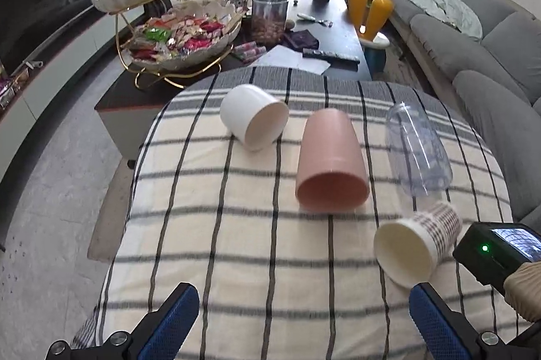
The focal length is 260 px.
Query: Compared with the spot now at the image centre, does the patterned paper cup seen at x=409, y=246 slip out of the picture earlier or later when the camera turns left?
A: earlier B: later
Result: A
Query: Does a push to the left in the image carry the white cup seen at x=252, y=115 away from or toward the patterned paper cup seen at x=409, y=246?
A: toward B: away from
Result: B
